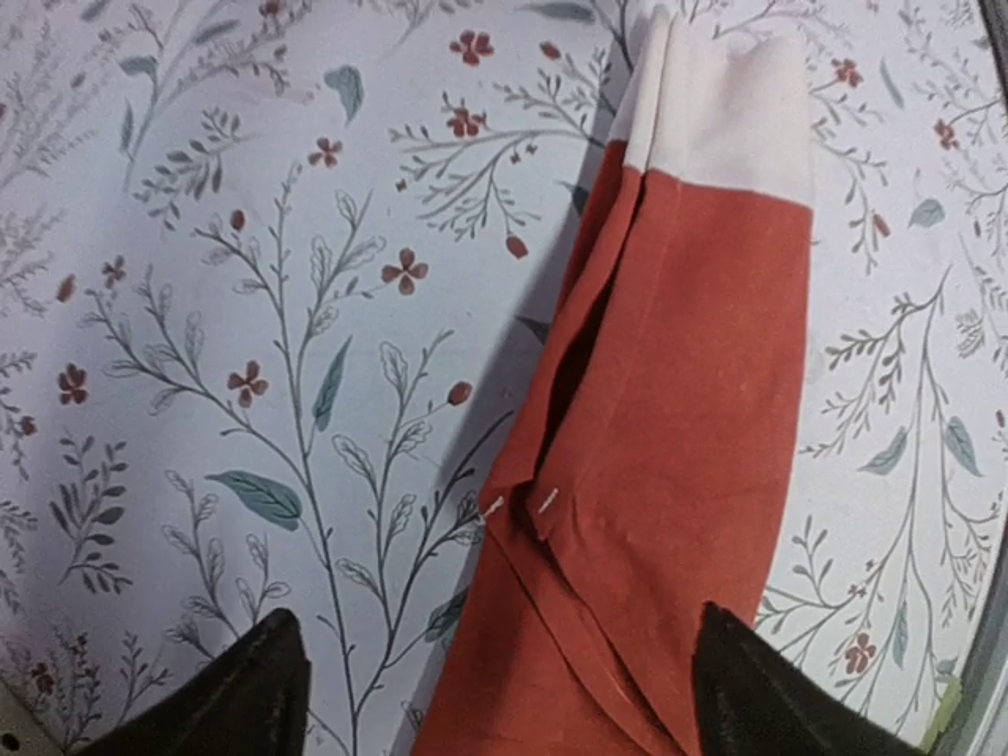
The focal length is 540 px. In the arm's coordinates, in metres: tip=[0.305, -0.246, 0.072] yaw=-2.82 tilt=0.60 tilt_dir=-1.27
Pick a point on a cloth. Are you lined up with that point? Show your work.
Cloth: at (632, 500)
Spot straight below the gripper: (499, 578)
Error right in the picture ≈ 0.036 m
Error up in the picture ≈ 0.024 m
Picture right, in the arm's axes = (cos(yaw), sin(yaw)) = (cos(-2.82), sin(-2.82)) = (-0.949, -0.316)
Picture up, in the arm's axes = (-sin(yaw), cos(yaw)) = (0.316, -0.949)
Move = error right × picture right + error up × picture up = 0.036 × (-0.949, -0.316) + 0.024 × (0.316, -0.949) = (-0.027, -0.034) m
Target = tip + move = (0.305, -0.246) + (-0.027, -0.034) = (0.278, -0.280) m
Length of the move = √((-0.027)² + (-0.034)²) = 0.043 m
Lined up (within 0.02 m)? 0.043 ≥ 0.02, so no
